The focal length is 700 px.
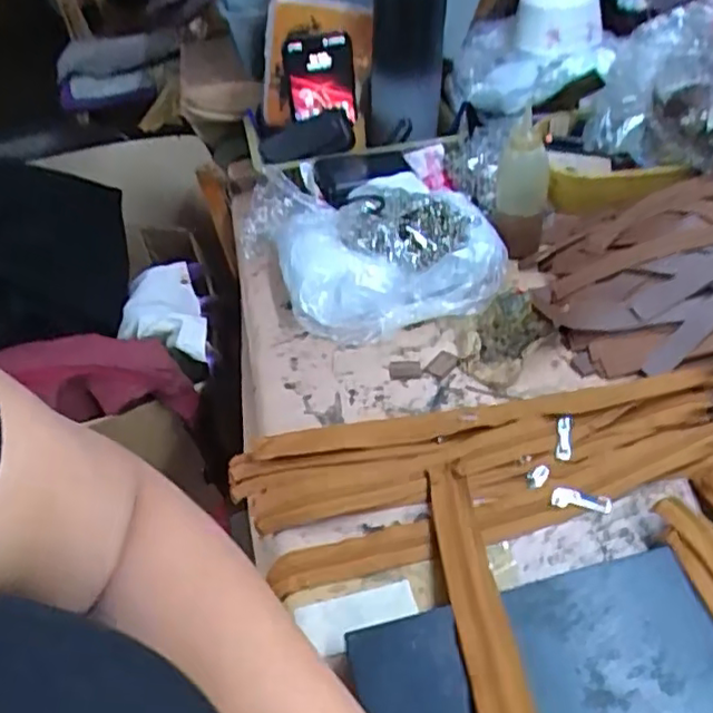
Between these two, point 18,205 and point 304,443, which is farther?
point 18,205

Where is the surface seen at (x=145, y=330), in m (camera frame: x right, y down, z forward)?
(-0.236, -0.029, 0.780)

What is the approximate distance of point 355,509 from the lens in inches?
19.60

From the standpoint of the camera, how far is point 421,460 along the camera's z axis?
0.527m

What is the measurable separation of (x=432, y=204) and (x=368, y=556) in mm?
352

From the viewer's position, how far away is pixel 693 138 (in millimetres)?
715

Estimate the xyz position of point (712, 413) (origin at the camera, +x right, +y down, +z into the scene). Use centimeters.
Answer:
(26.9, 4.3, 52.8)

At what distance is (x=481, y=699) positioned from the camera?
378mm

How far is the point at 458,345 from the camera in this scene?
24.04 inches

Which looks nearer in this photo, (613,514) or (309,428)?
(613,514)

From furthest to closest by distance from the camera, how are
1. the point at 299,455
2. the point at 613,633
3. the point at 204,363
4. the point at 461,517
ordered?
the point at 204,363 > the point at 299,455 > the point at 461,517 > the point at 613,633

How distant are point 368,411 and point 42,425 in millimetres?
321

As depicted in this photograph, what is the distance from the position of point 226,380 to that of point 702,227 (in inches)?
18.87

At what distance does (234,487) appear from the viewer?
21.27 inches

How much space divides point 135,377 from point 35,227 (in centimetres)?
32.9

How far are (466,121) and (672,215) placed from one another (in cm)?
26.1

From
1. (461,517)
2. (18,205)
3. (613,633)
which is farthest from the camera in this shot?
(18,205)

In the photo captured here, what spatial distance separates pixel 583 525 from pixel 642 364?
0.536 ft

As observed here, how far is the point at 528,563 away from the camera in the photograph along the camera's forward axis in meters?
0.464

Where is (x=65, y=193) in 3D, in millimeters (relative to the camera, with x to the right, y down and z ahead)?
(-379, -212, 909)

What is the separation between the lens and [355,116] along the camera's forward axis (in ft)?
2.603

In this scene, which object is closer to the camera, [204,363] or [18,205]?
[204,363]

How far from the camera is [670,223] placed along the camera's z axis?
62.5 cm
